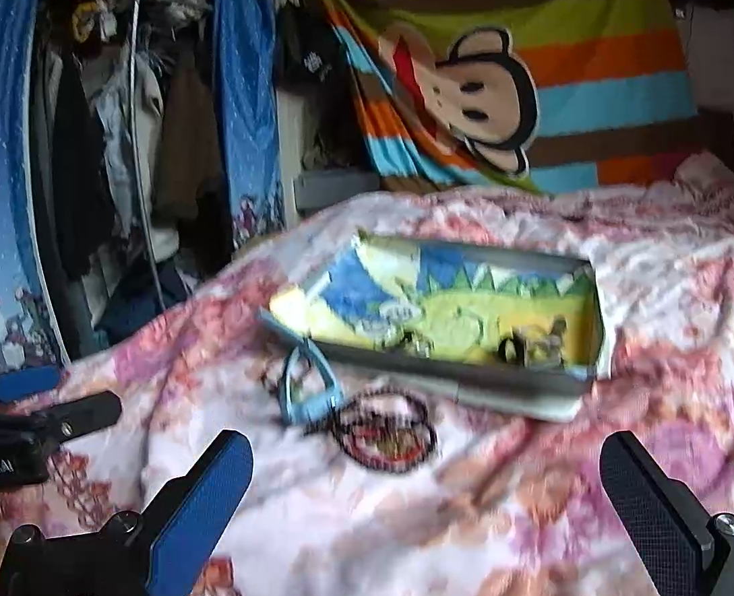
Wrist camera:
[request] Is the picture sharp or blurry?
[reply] The picture is fairly soft and blurry, with little fine detail.
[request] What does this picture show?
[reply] Gripper fingers face a bed with a floral cover, where a shallow tray and a few small items lie, with hanging clothes and a striped monkey-face cloth in the background.
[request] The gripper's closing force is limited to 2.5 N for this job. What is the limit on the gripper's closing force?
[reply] 2.5 N
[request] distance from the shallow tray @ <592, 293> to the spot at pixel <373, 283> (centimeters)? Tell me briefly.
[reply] Roughly 28.9 centimetres in a straight line.
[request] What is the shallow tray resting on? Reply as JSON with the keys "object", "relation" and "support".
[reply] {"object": "shallow tray", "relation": "on", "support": "bed with a floral cover"}
